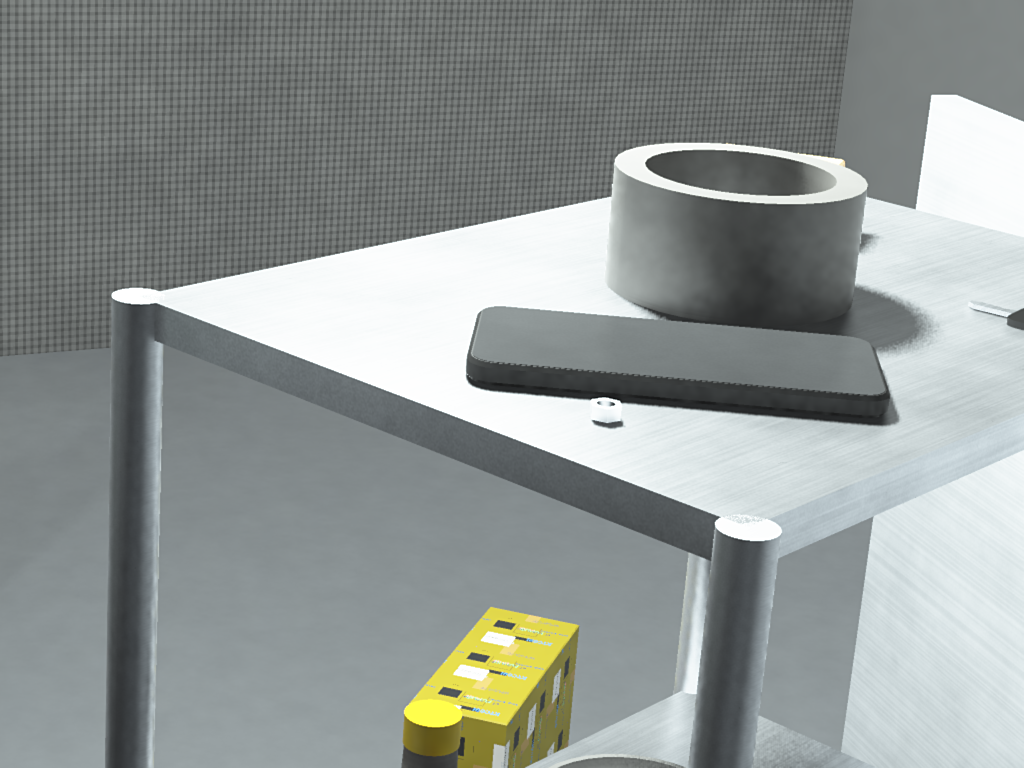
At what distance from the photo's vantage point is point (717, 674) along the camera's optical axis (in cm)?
63.7

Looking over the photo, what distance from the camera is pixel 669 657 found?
11.361 feet

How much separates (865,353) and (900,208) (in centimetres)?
26.6

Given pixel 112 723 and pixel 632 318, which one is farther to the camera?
pixel 112 723

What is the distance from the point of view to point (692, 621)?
1.15 metres

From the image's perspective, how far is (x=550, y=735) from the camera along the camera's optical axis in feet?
4.76

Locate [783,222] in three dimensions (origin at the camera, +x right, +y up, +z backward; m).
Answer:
(0.102, 0.061, -0.812)

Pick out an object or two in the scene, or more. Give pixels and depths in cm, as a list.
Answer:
- phone (677,361): 74.8 cm
- nut (605,410): 70.5 cm

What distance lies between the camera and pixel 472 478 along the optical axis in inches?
162.99

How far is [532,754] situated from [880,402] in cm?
72.9

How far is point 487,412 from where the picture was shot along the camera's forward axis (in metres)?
0.71

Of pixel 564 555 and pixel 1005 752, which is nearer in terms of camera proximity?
pixel 1005 752

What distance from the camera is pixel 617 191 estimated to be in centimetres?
84.6

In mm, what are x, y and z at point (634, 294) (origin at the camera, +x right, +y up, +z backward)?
(48, 35, -840)

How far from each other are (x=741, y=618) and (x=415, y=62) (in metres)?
4.28

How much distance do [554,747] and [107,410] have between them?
118.26 inches

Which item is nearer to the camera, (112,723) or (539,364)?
(539,364)

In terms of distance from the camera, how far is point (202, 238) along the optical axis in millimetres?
4734
